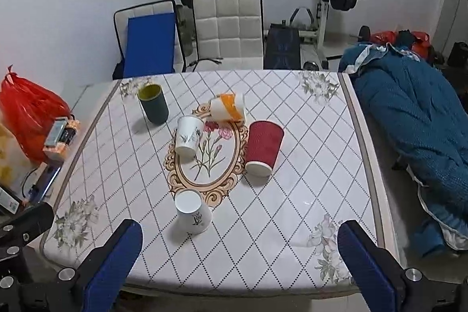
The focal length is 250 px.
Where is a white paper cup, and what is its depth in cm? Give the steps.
Pixel: (233, 112)
Edge pixels: (210, 107), (244, 107)
Apparent span = 244 - 210 = 34 px
Actual span ≈ 9.1 cm
Distance from the camera = focal length · actual span / apparent span = 250 · 9.1 / 34 = 66.9 cm
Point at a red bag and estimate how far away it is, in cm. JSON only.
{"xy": [28, 107], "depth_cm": 58.7}
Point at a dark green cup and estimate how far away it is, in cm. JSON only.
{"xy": [151, 96], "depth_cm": 67.0}
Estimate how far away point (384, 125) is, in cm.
130.9
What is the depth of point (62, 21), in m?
0.801
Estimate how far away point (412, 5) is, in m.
1.840
